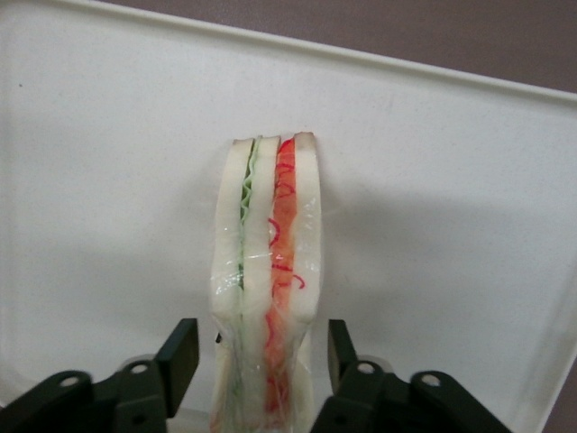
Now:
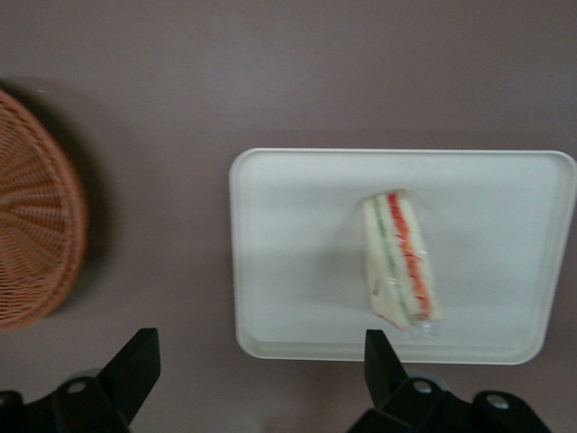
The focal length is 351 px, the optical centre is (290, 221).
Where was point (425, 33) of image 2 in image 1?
out of view
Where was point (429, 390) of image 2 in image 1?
on the gripper
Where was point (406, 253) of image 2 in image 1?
[272, 263]
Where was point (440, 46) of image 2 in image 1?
out of view
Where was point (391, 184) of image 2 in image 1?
[294, 121]
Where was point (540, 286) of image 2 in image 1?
[542, 363]
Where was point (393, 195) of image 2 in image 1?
[290, 142]
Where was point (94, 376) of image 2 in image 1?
on the gripper
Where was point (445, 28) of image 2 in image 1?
out of view
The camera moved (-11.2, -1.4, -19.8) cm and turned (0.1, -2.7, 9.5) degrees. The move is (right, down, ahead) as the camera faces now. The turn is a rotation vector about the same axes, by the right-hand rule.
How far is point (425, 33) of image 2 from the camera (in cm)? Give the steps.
Match in image 1: out of view, so can't triangulate
Depth ≈ 35.5 cm
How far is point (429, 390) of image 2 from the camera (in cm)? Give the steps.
Match in image 1: it moves with the camera, so can't triangulate
Depth ≈ 10.0 cm
